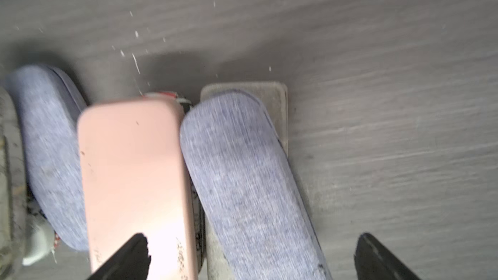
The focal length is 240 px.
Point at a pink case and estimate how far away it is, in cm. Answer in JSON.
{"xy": [136, 180], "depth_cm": 16.3}
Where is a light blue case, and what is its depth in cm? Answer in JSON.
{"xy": [47, 98], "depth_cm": 20.2}
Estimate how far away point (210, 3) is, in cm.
20.9
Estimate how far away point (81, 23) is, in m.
0.224
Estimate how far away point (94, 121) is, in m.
0.162
